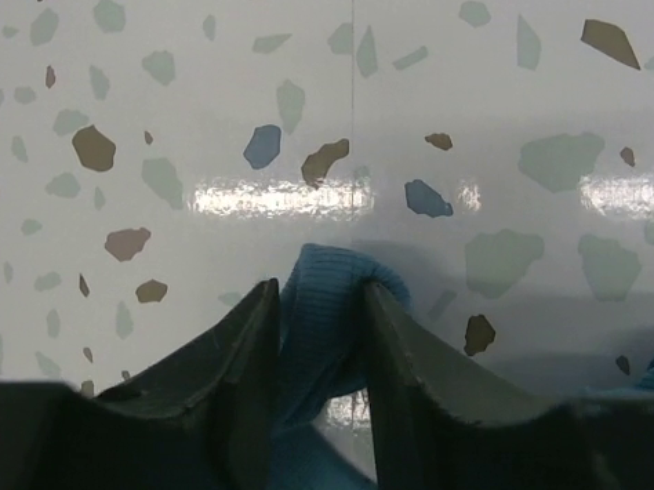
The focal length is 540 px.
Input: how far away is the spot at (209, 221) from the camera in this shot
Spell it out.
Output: seven inches
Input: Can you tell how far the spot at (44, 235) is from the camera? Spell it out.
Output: eight inches
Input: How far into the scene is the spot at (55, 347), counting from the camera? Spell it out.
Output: eight inches
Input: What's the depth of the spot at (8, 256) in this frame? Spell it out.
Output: nine inches
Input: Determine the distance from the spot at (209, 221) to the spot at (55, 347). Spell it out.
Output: three inches
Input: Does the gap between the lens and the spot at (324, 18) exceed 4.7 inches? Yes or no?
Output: yes
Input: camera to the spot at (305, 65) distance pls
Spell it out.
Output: seven inches
